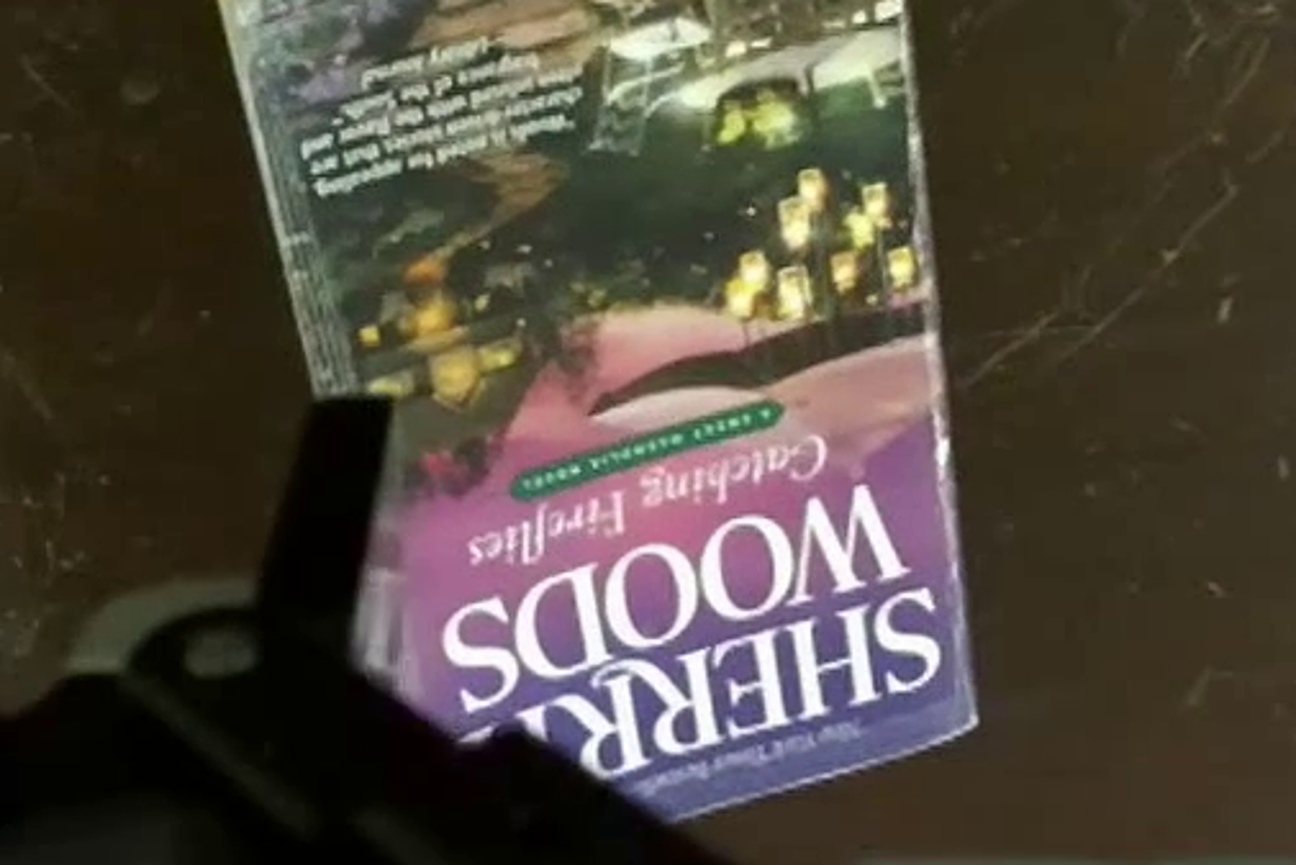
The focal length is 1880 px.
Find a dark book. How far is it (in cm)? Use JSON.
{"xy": [630, 283], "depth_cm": 29.5}
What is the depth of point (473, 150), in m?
0.28
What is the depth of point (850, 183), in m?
0.30
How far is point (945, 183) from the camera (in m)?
0.34
